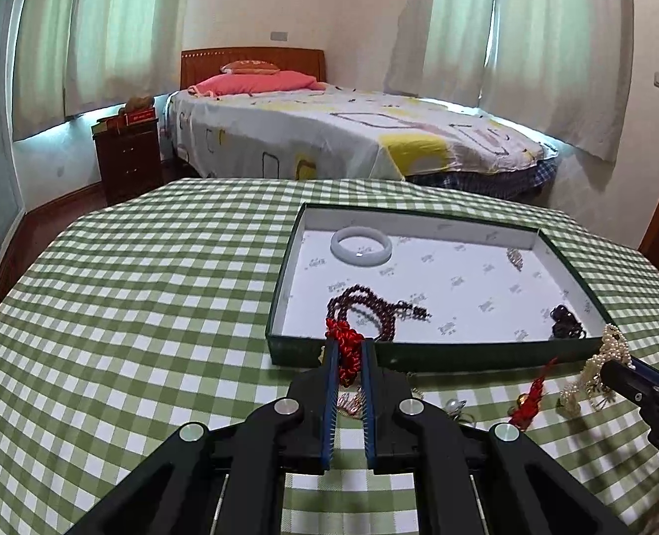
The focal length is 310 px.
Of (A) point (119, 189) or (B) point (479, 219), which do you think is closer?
(B) point (479, 219)

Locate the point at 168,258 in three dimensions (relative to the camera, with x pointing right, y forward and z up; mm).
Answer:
(-186, 318, 11)

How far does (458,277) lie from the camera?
313 mm

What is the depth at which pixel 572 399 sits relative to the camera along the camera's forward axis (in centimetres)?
17.1

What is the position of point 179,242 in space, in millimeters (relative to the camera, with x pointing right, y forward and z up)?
(-187, 348, 32)

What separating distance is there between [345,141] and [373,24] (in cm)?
218.8

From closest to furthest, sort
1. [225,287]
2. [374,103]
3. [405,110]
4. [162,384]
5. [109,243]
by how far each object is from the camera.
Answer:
[162,384]
[225,287]
[109,243]
[405,110]
[374,103]

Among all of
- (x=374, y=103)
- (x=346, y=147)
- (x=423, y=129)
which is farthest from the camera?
(x=374, y=103)

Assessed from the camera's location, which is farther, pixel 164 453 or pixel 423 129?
pixel 423 129

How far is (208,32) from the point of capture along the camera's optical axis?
1.753m

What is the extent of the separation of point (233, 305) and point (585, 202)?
6.198 ft

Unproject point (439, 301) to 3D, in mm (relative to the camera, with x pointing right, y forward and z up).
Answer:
(105, 280, -32)

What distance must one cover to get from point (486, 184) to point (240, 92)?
1.619m

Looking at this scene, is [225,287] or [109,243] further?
[109,243]

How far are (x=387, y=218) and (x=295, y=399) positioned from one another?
1.027 ft

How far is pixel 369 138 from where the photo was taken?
0.574 m

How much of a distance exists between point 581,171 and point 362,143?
4.985ft

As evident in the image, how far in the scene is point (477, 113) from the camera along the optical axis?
160.2 centimetres

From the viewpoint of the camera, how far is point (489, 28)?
4.107ft

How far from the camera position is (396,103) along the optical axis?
4.649 feet

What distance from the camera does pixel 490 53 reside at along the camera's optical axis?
4.426 ft

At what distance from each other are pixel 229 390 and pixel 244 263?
154mm

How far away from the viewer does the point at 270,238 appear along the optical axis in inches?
14.18
